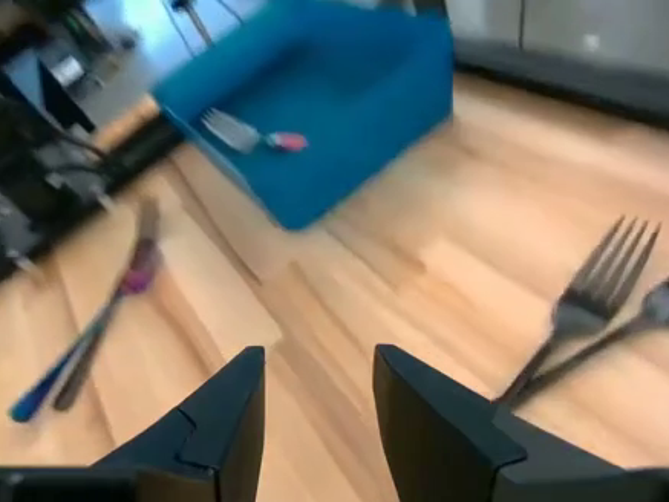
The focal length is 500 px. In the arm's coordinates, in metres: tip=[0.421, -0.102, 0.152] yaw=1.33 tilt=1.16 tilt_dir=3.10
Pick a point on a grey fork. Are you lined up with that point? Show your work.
Grey fork: pixel (599, 288)
Where the gripper would land if it went straight down: below the image
Offset right in the image: about 0.100 m
Offset up in the image: about 0.111 m
Image right, in the arm's axes = (cos(yaw), sin(yaw)) = (cos(1.33), sin(1.33)) = (0.238, 0.971)
Image up, in the arm's axes = (-sin(yaw), cos(yaw)) = (-0.971, 0.238)
Move = offset right * image right + offset up * image up = 0.100 * (0.238, 0.971) + 0.111 * (-0.971, 0.238) = (-0.084, 0.124) m
Goal = tip + move = (0.421, -0.102) + (-0.084, 0.124) = (0.337, 0.022) m
Length of the move = sqrt((-0.084)^2 + 0.124^2) = 0.150 m
Lined up (within 0.02 m)? 0.150 >= 0.02, so no
